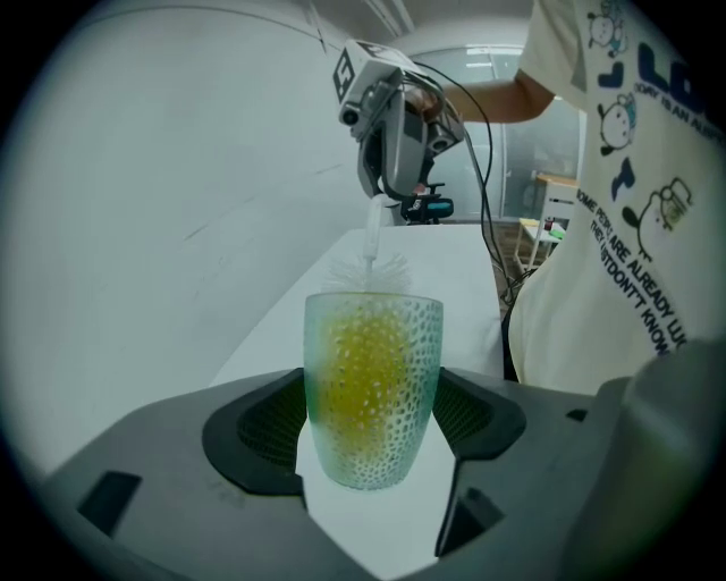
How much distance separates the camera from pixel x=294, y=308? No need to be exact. I'd say 47 centimetres.
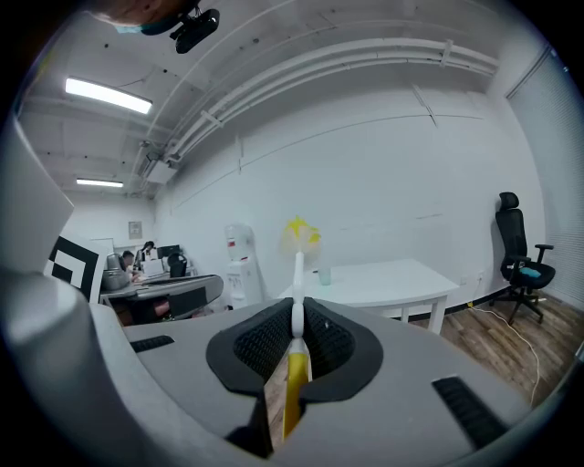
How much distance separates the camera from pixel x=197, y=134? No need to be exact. I'd say 156 centimetres.
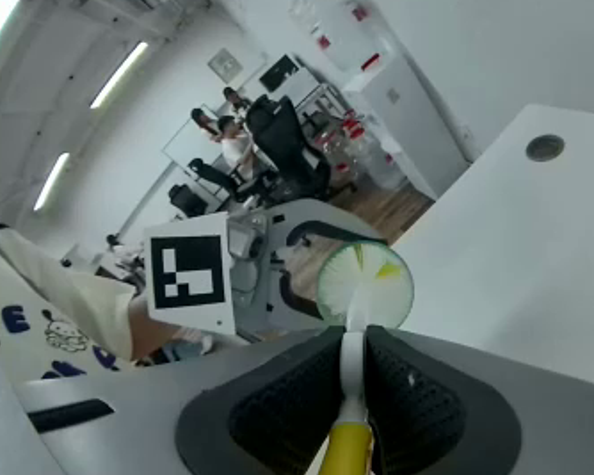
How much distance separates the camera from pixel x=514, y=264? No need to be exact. I'd say 29 centimetres.
